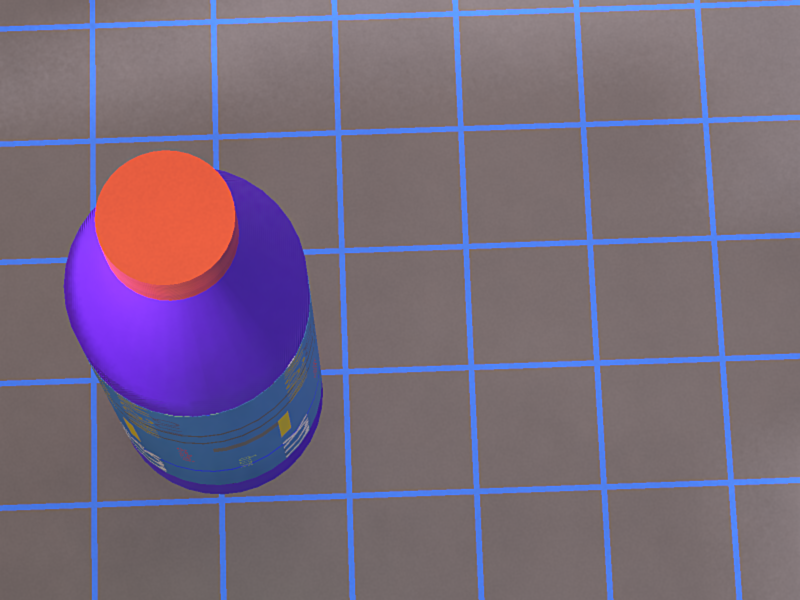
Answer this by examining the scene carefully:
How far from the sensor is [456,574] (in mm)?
680

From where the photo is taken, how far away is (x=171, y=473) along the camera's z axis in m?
0.67

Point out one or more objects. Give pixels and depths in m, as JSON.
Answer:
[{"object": "bottle", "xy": [198, 322], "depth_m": 0.548}]

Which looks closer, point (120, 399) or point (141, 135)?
point (120, 399)

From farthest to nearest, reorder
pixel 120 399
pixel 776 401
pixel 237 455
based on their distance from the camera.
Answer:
pixel 776 401, pixel 237 455, pixel 120 399

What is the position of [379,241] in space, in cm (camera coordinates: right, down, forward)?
(-0.6, -1.7, 70.5)

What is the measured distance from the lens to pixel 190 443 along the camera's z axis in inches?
24.31

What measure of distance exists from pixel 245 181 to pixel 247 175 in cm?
12.9

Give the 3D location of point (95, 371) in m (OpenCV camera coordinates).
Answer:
(-0.073, 0.017, 0.590)

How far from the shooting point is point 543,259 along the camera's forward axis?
0.70 m

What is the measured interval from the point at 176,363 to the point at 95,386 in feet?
0.46

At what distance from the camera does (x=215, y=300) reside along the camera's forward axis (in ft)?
1.79

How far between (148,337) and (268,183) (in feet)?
0.54

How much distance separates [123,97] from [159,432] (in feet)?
0.46

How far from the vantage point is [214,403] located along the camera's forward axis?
1.889ft

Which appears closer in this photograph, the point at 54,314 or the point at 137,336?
the point at 137,336

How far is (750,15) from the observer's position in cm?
72.2

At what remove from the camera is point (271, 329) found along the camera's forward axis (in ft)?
1.85
